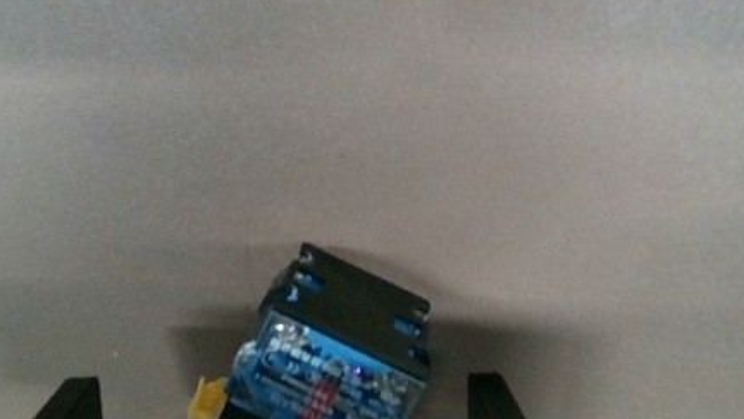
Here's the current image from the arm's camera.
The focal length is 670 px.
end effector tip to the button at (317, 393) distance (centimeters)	3.9
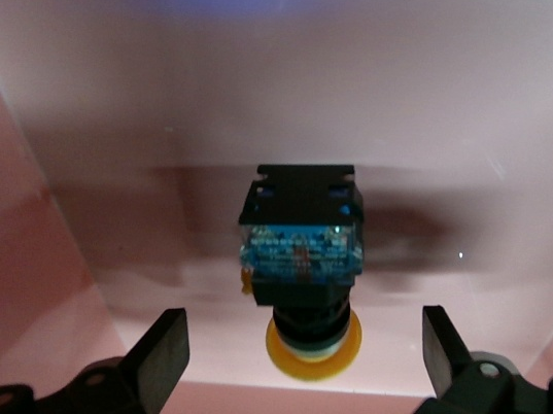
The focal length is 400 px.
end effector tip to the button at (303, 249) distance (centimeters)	6.0
